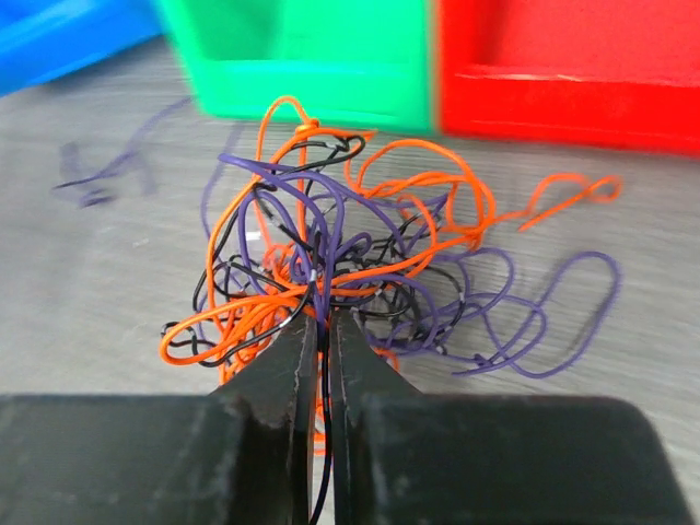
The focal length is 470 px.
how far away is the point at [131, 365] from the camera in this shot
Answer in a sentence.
The distance from the camera to the point at [131, 365] is 27.5 cm.
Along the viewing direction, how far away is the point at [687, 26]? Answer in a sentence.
In this image, the depth of the point at [687, 26] is roughly 19.0 cm.
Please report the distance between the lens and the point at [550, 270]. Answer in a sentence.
Along the camera's viewing axis, the point at [550, 270] is 19.9 cm out.
